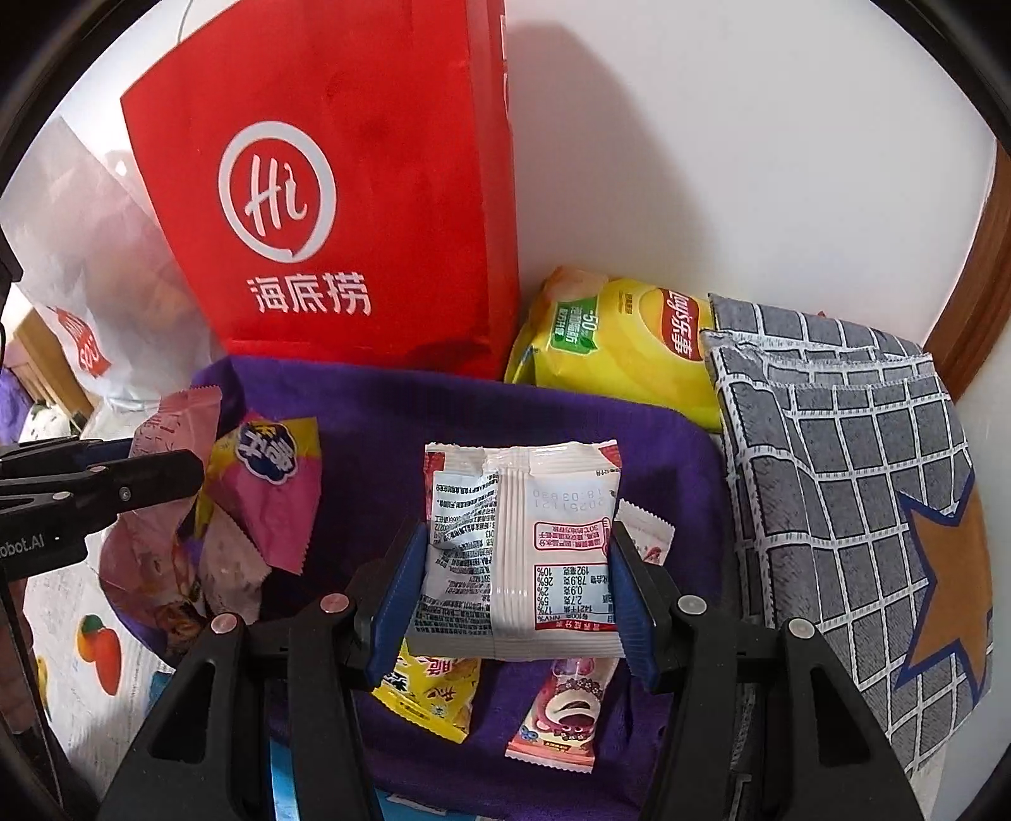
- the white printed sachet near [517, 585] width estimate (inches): 2
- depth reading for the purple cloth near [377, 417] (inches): 9
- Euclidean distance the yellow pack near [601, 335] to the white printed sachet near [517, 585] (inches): 7
